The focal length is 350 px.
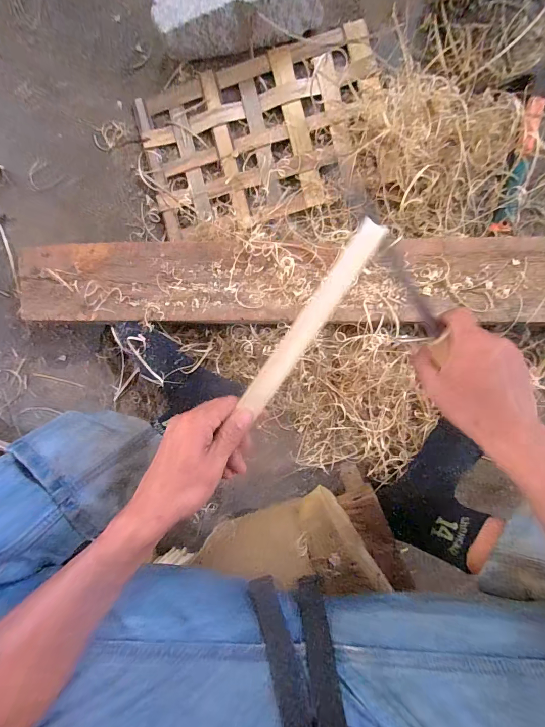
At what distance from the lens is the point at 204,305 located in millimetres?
489

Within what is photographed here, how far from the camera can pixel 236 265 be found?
48.0 cm

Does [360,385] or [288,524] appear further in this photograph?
[360,385]

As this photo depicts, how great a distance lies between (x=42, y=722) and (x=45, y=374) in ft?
1.443

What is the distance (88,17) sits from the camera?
1.666ft

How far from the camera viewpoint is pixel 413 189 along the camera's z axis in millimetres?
471

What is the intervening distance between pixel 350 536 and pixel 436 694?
6.28 inches

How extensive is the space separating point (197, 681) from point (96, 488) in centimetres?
20.3

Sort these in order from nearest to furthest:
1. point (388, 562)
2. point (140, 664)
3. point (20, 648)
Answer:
point (20, 648) < point (140, 664) < point (388, 562)

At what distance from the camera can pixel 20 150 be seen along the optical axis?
0.531 meters

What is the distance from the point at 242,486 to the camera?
553 mm

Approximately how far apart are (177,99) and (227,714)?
0.722 metres

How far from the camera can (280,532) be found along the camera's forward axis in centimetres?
43.0

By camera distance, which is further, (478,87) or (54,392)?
(54,392)

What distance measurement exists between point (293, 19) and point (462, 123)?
27.1 cm

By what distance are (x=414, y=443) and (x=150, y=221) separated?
52.2cm

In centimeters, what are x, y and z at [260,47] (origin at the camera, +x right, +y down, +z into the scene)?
(-1.8, -44.9, 49.0)

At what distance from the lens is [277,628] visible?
327 millimetres

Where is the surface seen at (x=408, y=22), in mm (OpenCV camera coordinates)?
(187, -467, 473)

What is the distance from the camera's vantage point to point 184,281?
48.8 centimetres

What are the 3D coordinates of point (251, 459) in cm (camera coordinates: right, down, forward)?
(-3.4, 15.1, 54.6)

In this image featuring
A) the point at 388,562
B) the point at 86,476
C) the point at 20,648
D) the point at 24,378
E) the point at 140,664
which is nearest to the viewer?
the point at 20,648
